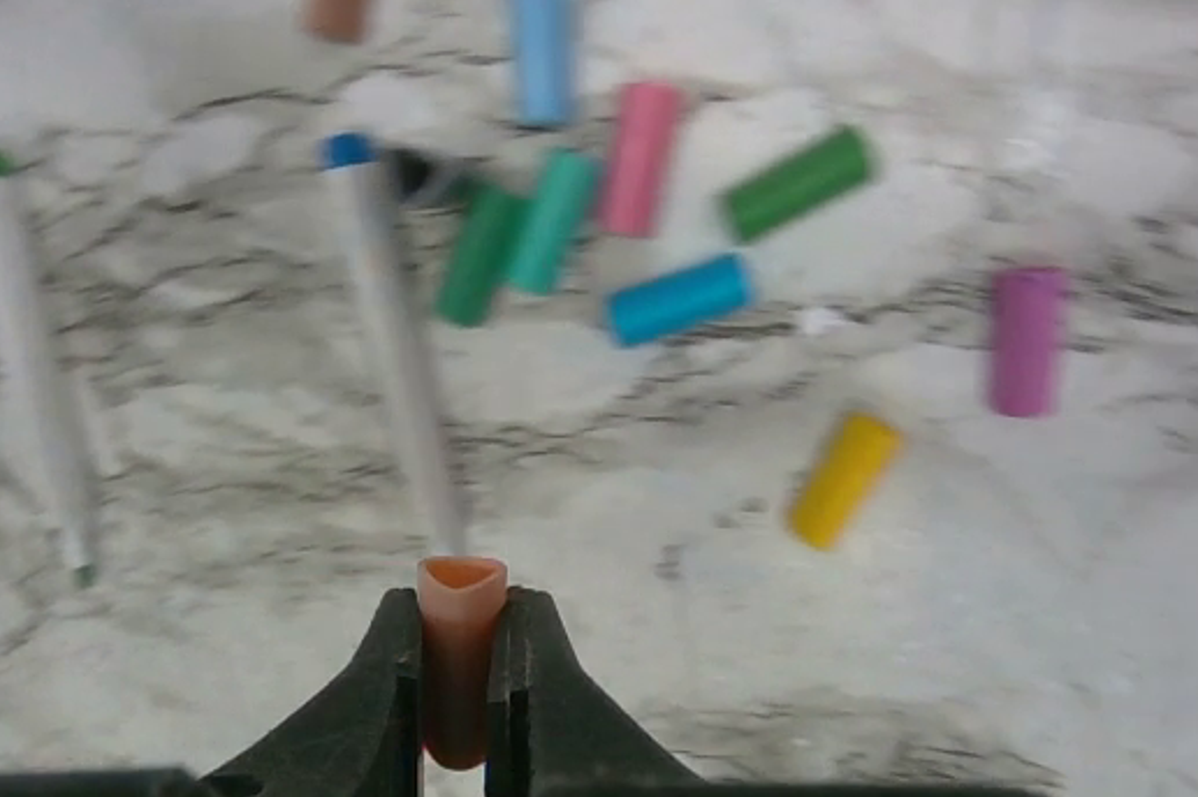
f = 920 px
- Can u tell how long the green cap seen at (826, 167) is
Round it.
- 3 cm
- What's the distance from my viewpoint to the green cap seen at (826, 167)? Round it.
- 18 cm
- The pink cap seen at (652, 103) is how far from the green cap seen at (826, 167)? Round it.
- 4 cm
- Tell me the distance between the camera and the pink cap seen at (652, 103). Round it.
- 18 cm
